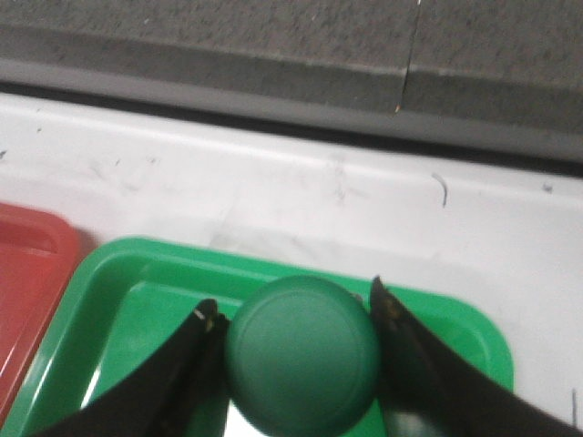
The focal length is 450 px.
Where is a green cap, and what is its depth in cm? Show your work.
Pixel: (304, 355)
Endpoints: (226, 356), (379, 356)
Size in the image = 379 - 226 = 153 px
Real size: about 2.9 cm
Depth = focal length * real size / size in the image = 450 * 2.9 / 153 = 8.5 cm
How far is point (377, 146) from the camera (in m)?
0.342
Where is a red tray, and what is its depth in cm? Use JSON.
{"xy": [39, 245], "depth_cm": 31.2}
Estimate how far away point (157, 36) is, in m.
0.283
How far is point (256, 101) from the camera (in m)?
0.332
